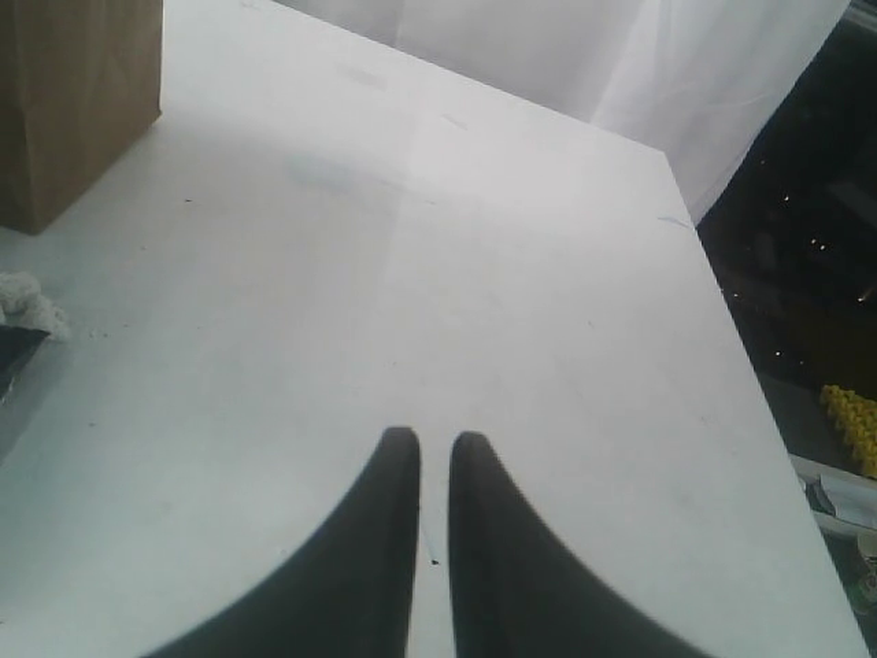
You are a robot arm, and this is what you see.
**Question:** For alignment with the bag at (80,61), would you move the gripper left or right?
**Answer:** Left.

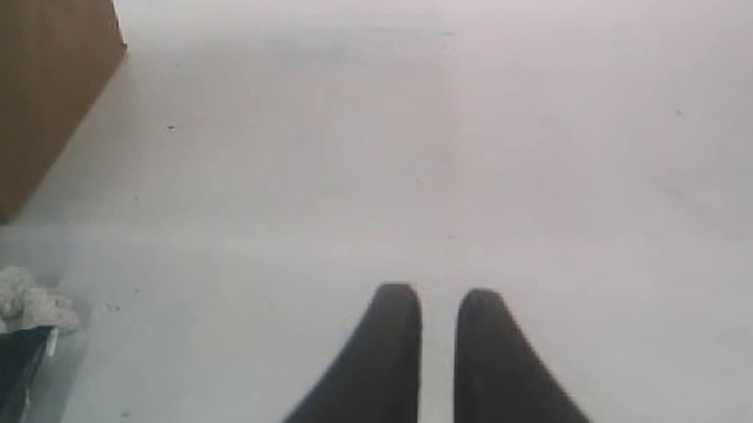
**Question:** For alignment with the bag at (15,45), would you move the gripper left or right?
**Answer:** Left.

